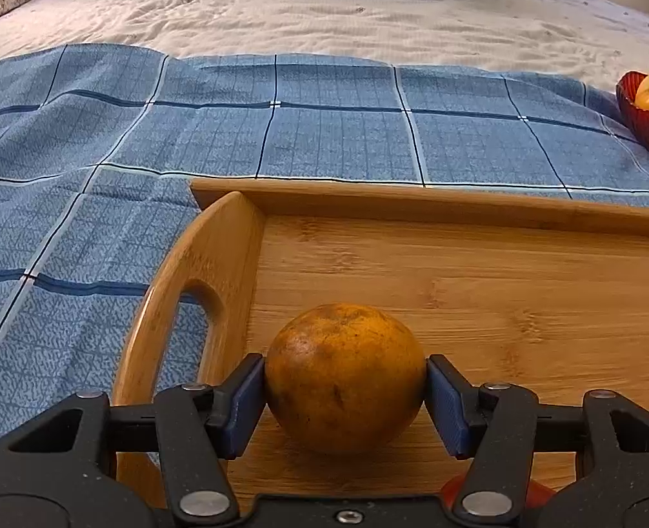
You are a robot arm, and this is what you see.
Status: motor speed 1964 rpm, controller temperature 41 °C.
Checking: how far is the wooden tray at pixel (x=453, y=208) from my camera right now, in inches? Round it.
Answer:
10
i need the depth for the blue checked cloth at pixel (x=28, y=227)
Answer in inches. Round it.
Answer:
10
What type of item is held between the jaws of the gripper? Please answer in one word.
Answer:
Fruit
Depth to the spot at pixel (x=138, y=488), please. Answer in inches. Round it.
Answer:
5
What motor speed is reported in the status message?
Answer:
1964 rpm
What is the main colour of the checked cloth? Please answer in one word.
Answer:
Blue
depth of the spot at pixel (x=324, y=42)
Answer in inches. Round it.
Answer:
21
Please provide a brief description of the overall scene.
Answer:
A black two-fingered gripper is positioned around a round, mottled orange fruit above a wooden tray with a curved handle. The tray rests on a blue checked cloth, with a pale fabric surface behind it. Part of a red object is visible beneath the gripper, and a dark red container with something orange-yellow in it appears at the right edge.
